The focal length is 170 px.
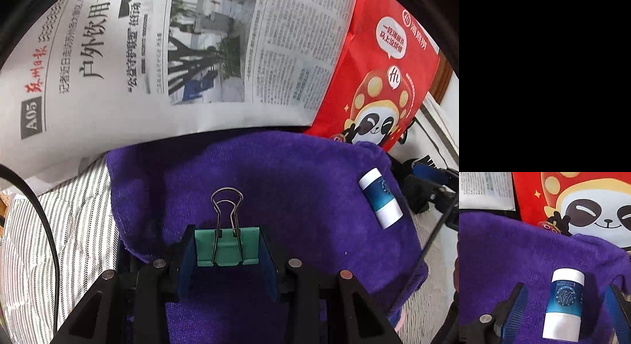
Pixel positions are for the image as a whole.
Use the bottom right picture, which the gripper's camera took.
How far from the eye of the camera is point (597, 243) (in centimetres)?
18.4

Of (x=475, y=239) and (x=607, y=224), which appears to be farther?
(x=475, y=239)

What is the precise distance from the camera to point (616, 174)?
0.122 meters

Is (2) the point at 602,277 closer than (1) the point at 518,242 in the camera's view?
Yes

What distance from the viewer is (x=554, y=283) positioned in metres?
0.173

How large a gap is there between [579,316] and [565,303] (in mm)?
19

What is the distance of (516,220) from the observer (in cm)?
21.6

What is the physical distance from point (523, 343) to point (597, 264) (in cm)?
12.4

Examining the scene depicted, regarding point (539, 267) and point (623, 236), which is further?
point (539, 267)

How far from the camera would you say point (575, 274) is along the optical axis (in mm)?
172

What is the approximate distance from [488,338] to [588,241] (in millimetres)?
153

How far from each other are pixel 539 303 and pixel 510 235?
9.7 centimetres

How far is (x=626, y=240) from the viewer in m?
0.178

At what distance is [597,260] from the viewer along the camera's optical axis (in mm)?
186

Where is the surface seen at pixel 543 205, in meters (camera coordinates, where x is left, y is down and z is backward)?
(0.002, -0.059, -0.186)

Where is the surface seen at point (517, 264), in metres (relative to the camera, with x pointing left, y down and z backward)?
(0.037, 0.008, -0.219)

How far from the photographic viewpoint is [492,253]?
0.751 feet
